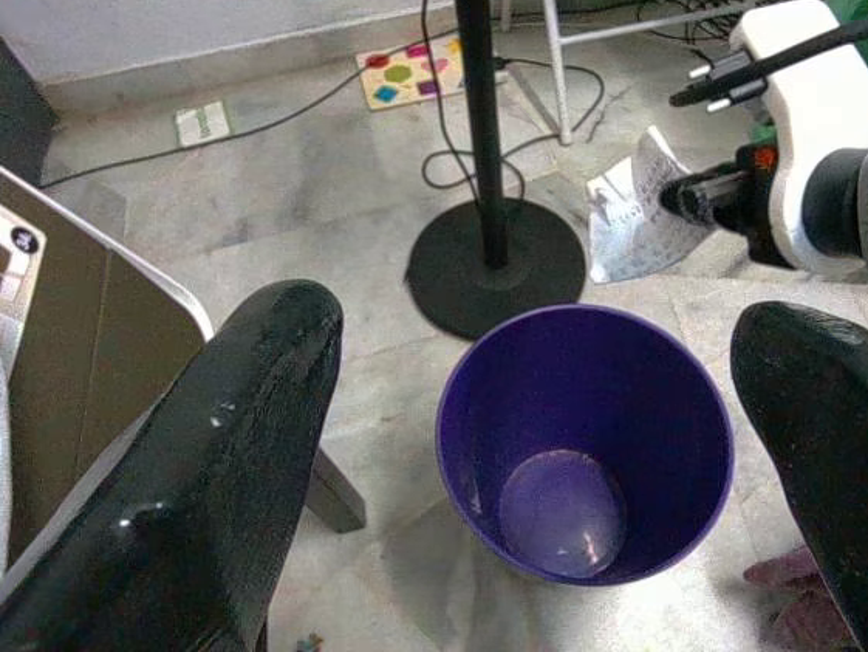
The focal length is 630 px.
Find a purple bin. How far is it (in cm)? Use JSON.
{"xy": [585, 434], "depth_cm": 82.1}
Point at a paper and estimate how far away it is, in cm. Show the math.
Position in the image: (638, 237)
Edges: (603, 175), (670, 264)
Apparent size = √((670 - 603)² + (264 - 175)²) = 111 px
Actual size ≈ 7.0 cm
Depth = focal length × actual size / apparent size = 630 × 7.0 / 111 = 39.7 cm
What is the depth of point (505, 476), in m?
0.823
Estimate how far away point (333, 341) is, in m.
0.099
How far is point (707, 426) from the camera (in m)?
0.608
